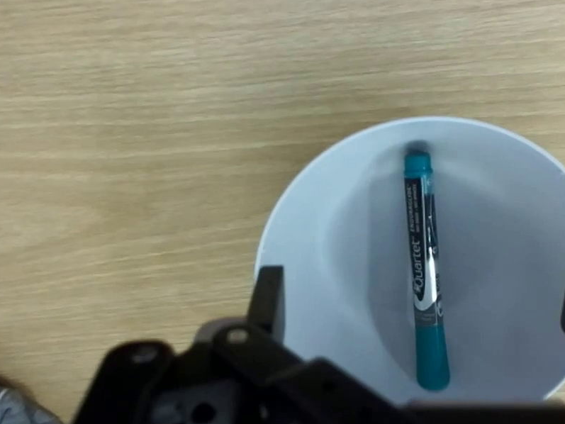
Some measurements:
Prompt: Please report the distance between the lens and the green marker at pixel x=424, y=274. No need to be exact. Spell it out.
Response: Twenty-nine centimetres

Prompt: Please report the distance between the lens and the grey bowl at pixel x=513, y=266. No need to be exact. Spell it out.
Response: Twenty-nine centimetres

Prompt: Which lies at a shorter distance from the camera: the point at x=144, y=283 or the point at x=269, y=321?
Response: The point at x=269, y=321

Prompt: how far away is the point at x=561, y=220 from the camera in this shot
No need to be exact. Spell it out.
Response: Twenty-five centimetres

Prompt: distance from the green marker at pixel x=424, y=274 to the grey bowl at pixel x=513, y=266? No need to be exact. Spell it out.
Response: Five centimetres

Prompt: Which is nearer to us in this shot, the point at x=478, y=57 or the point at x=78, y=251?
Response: The point at x=478, y=57

